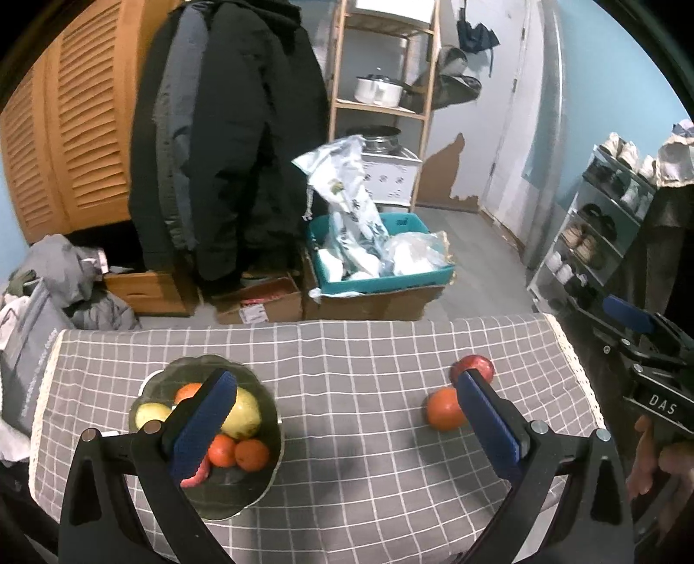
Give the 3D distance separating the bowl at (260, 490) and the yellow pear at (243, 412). approximately 10.2 centimetres
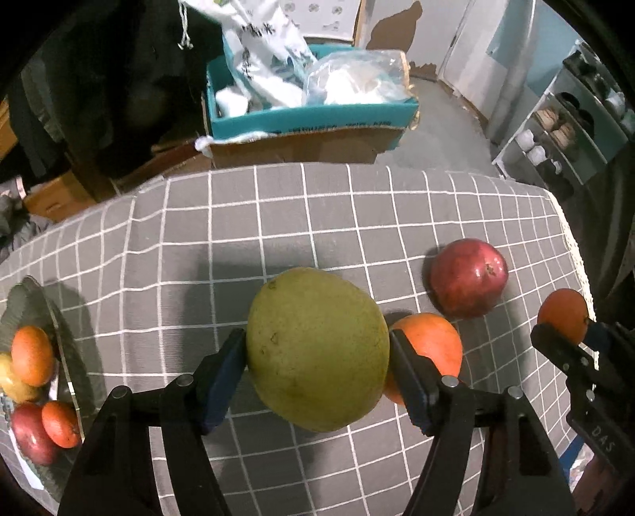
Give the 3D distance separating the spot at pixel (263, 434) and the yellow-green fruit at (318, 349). approximately 10.7 centimetres
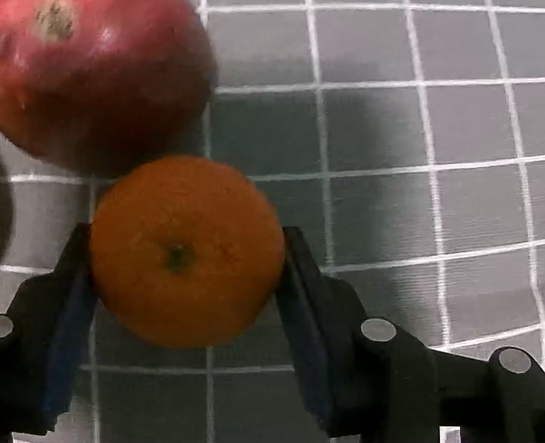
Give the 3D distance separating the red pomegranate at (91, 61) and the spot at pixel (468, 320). approximately 14.7 centimetres
